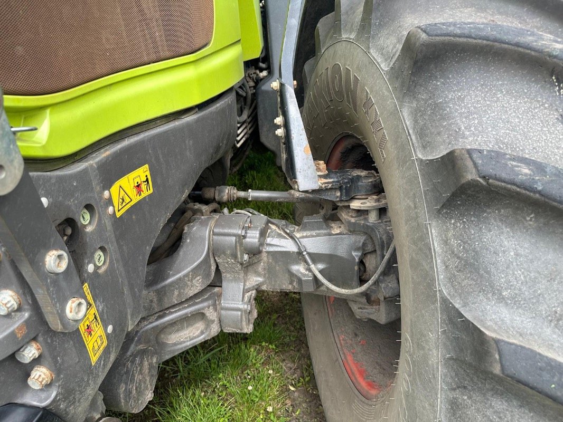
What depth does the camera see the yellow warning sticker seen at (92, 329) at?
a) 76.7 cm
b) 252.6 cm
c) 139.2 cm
c
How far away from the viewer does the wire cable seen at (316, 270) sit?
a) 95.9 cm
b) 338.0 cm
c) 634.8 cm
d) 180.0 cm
d
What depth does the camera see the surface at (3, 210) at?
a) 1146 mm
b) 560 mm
a
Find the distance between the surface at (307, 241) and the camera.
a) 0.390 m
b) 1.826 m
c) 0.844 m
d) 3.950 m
b
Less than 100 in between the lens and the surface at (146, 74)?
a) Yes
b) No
a
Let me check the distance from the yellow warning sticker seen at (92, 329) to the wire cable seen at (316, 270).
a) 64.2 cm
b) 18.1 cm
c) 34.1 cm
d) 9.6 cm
a
